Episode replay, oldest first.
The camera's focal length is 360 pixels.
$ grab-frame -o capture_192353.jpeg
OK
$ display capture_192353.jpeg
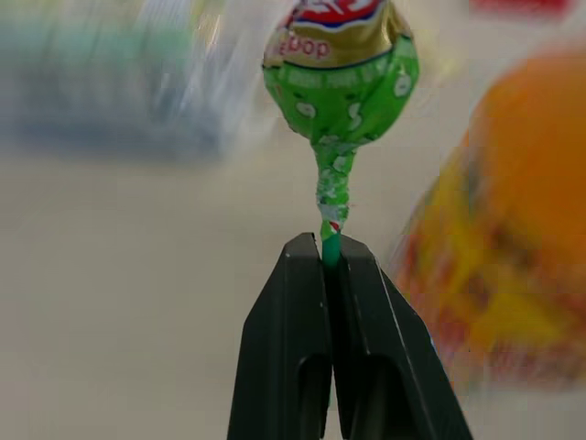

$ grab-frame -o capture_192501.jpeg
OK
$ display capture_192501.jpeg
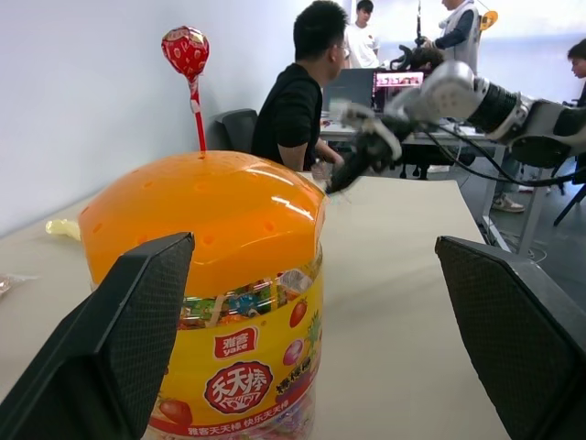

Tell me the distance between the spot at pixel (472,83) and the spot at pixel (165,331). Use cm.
44.0
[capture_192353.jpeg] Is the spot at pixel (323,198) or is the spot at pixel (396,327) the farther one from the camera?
spot at pixel (323,198)
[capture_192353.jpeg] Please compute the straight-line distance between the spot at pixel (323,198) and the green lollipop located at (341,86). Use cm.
2.5
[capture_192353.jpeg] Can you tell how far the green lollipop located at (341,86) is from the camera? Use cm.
7.1
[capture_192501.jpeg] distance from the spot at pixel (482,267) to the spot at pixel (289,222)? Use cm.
9.5
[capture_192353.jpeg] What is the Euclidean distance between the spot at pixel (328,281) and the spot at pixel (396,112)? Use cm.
3.8
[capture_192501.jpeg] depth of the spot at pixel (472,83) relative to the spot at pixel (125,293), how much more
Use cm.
34.3
